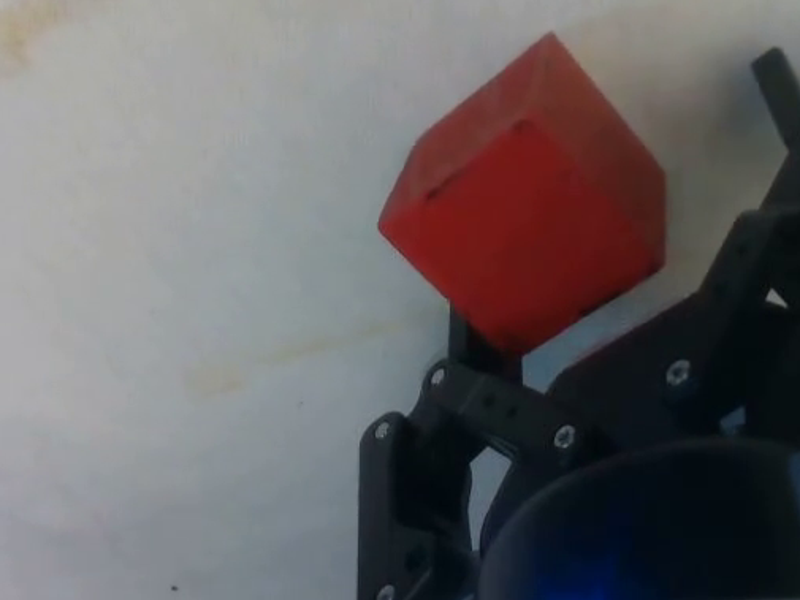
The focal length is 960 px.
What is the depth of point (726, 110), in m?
0.25
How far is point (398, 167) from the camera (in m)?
0.27
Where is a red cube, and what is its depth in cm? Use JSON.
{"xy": [523, 217], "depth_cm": 21.6}
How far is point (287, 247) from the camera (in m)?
0.29
